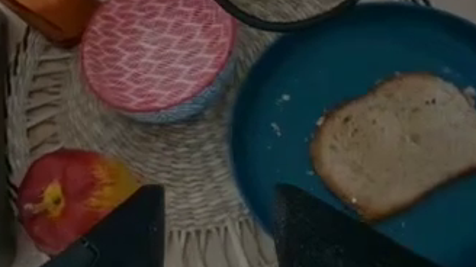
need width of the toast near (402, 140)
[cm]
A grasp on the toast near (402, 140) requires a jaw opening of about 11.1 centimeters.
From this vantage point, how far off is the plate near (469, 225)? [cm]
In this image, the depth of the plate near (469, 225) is roughly 28.8 centimeters.
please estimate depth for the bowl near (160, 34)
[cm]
The z-distance from the camera to the bowl near (160, 34) is 34.9 centimeters.
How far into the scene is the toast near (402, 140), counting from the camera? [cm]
Relative to the camera, the toast near (402, 140) sits at a depth of 31.4 centimeters.
